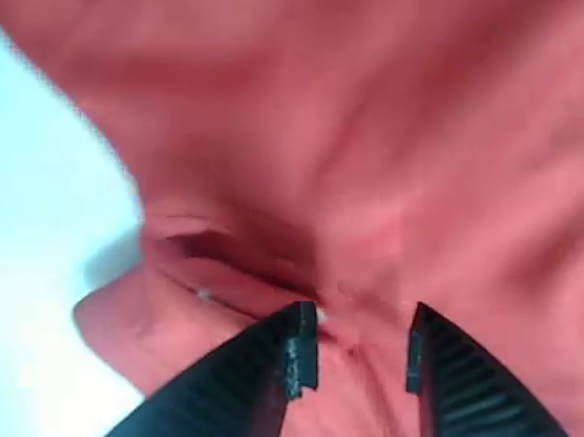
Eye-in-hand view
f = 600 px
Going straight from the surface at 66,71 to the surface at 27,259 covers 5.3 cm.
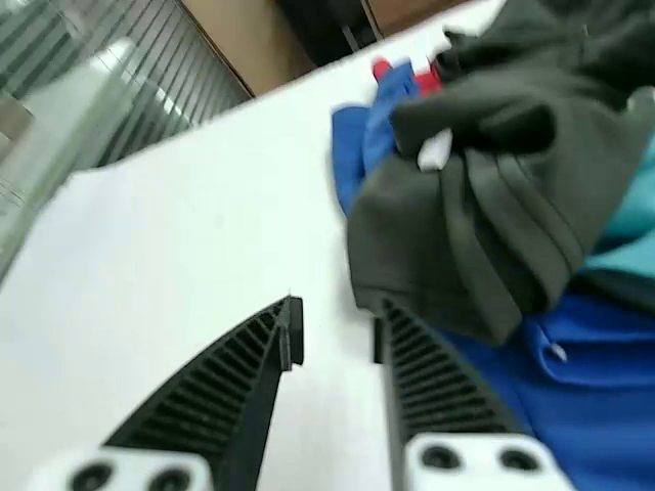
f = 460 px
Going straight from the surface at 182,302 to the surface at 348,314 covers 14.2 cm.
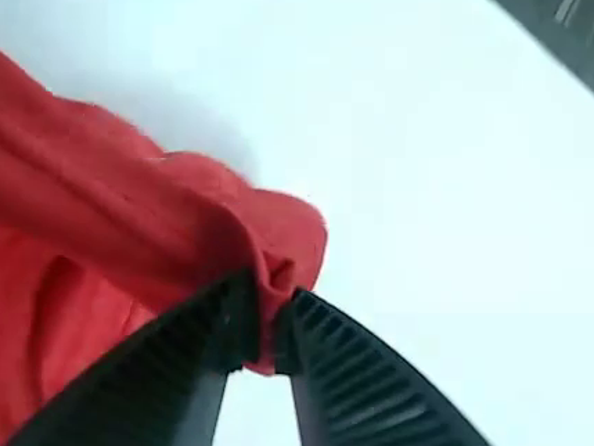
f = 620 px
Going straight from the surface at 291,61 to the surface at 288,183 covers 5.5 cm.
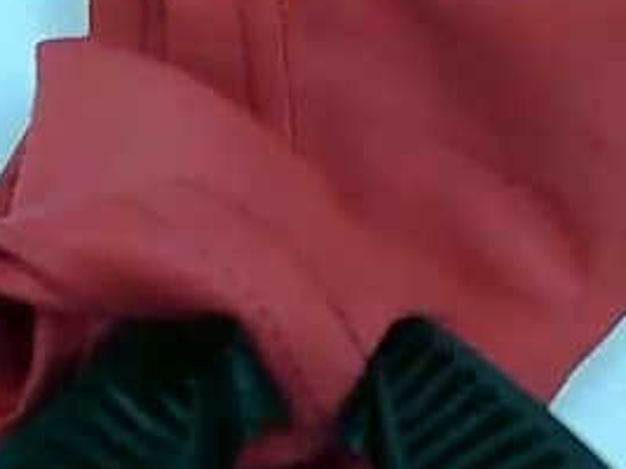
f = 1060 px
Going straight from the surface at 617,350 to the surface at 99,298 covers 11.4 cm.
